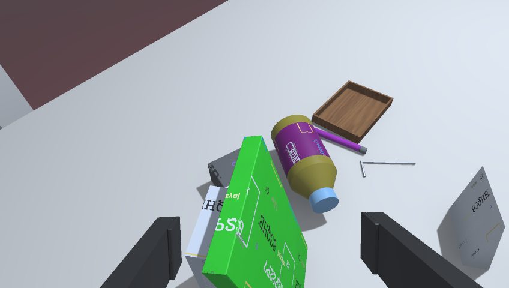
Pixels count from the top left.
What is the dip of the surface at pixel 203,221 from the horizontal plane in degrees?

0

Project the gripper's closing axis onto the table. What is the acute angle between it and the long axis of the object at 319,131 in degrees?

35

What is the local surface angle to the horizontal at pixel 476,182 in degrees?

90

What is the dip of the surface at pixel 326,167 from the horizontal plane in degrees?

42

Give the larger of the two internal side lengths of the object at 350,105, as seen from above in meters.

0.103

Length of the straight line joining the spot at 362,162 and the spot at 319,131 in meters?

0.074

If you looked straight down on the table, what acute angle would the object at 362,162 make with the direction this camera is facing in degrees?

84

